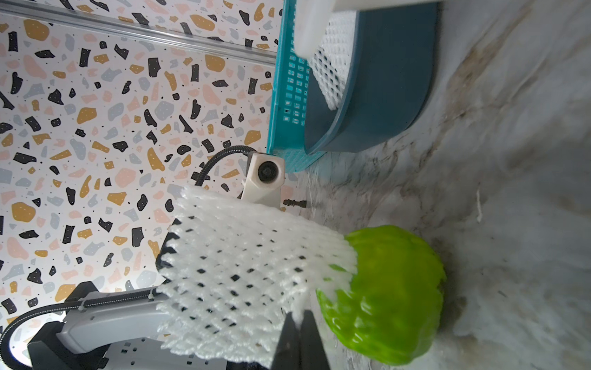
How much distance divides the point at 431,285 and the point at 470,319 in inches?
0.99

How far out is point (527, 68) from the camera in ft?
0.348

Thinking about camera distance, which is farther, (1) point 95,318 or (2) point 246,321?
(1) point 95,318

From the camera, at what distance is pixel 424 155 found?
6.61 inches

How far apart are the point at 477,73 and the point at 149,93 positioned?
0.867 m

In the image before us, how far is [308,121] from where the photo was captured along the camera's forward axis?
0.296 m

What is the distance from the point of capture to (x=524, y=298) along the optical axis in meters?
0.097

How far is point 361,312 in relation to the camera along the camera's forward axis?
12.1 centimetres

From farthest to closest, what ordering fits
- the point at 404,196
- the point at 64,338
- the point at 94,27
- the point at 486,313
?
the point at 94,27, the point at 64,338, the point at 404,196, the point at 486,313

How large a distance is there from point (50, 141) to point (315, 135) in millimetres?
879

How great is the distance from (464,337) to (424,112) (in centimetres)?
13.5

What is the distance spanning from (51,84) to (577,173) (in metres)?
1.083

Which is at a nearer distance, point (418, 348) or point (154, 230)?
point (418, 348)

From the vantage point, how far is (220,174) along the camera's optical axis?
78.2cm

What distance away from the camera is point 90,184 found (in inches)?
28.93

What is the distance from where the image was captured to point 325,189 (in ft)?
1.361

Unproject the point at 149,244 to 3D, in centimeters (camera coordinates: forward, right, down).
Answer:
(74.9, -46.1, 17.6)

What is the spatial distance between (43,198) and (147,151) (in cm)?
31.9

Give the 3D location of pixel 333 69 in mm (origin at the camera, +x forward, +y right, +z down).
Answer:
(277, 44, -125)

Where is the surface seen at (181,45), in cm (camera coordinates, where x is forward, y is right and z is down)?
(75.0, -35.8, -40.6)

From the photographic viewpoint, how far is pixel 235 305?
0.376 ft

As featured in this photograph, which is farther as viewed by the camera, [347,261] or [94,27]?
[94,27]

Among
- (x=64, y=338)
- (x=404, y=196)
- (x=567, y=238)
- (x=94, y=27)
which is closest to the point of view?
(x=567, y=238)
